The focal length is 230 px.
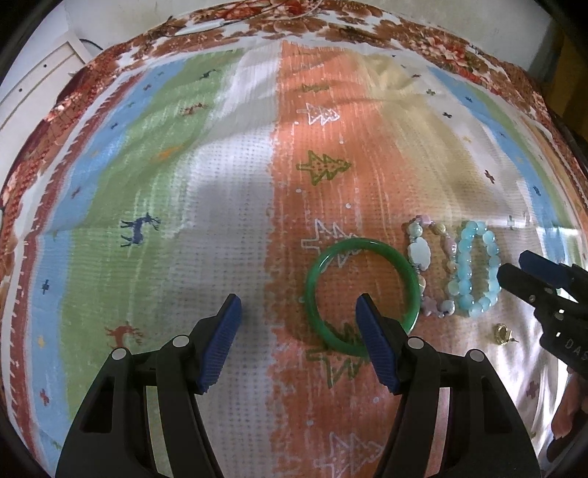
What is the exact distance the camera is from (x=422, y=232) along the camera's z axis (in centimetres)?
14.5

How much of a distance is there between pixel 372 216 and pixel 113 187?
228 mm

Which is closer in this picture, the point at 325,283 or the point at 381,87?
the point at 325,283

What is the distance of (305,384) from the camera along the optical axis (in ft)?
0.342

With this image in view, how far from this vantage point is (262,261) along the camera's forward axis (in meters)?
0.134

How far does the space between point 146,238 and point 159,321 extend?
0.061m

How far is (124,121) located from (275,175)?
251 mm

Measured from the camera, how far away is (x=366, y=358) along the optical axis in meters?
0.112

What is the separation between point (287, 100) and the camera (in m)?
0.208

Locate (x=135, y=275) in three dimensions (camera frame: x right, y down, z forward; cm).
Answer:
(-11.0, 2.2, 12.3)

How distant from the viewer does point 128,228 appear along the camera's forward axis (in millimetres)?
138

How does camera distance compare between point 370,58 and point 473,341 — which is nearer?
point 473,341

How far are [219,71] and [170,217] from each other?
0.256 metres

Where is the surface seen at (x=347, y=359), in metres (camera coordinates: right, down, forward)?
(0.028, 0.065, 0.112)

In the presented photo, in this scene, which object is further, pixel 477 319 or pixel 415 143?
pixel 415 143

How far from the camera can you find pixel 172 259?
0.131 metres

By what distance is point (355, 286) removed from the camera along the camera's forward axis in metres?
0.131
